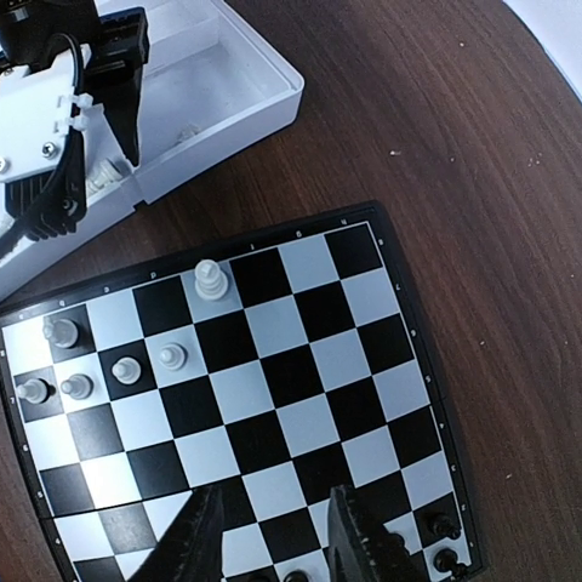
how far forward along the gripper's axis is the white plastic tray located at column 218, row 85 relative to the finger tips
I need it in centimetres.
27
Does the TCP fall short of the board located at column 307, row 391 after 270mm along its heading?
no
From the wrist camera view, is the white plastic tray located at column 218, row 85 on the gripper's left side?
yes
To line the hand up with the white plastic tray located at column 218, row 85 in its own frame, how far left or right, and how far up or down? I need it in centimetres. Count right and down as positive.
[-4, -11]
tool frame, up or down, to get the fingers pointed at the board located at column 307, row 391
down
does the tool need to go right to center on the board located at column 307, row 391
yes
